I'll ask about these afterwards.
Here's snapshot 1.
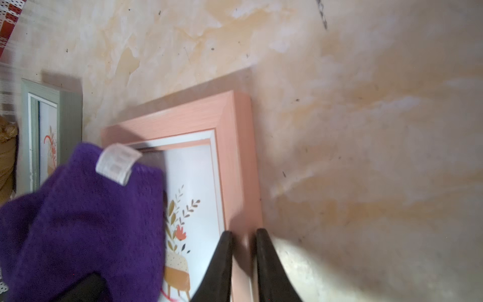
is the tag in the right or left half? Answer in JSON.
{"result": "left"}
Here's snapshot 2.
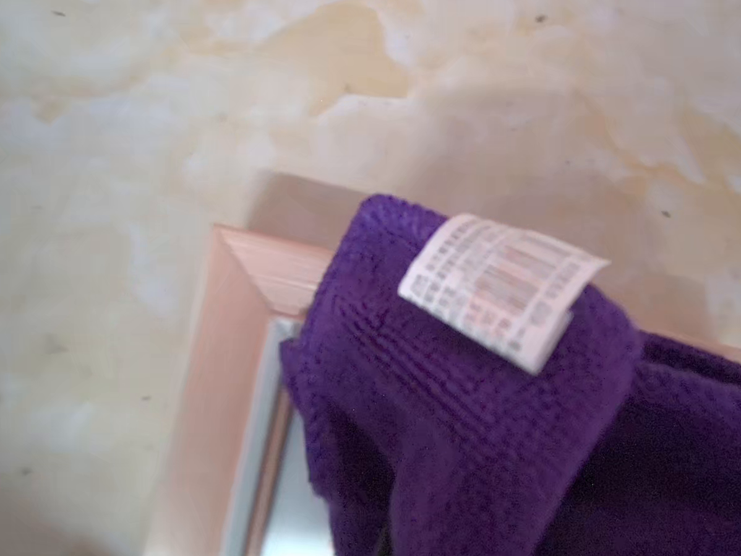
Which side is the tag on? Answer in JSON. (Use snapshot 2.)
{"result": "right"}
